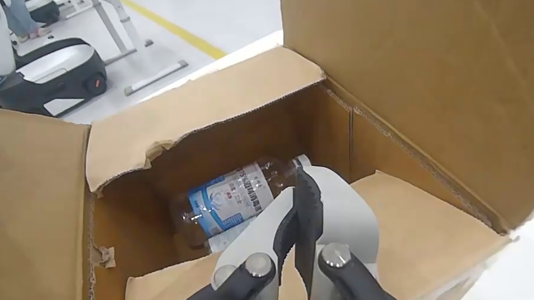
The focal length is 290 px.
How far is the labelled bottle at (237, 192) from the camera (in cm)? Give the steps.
Physical size ~ 17.8 cm
Edges: (177, 228), (302, 155)
Apparent size = sqrt((302 - 177)**2 + (228 - 155)**2) = 145 px
Depth = focal length * physical size / apparent size = 290 * 17.8 / 145 = 35.6 cm
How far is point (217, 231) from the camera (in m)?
0.34
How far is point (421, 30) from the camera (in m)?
0.16
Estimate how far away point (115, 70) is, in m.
2.15
